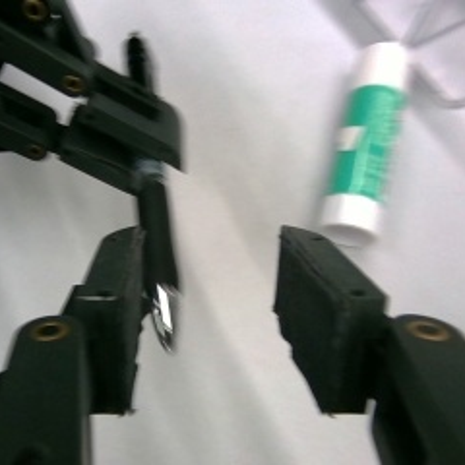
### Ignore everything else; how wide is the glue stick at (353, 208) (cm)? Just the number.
2.3

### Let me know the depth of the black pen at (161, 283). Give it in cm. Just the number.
12.6

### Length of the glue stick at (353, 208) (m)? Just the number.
0.098

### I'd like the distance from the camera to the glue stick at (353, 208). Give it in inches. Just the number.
6.9

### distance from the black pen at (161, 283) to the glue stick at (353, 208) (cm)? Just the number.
9.7

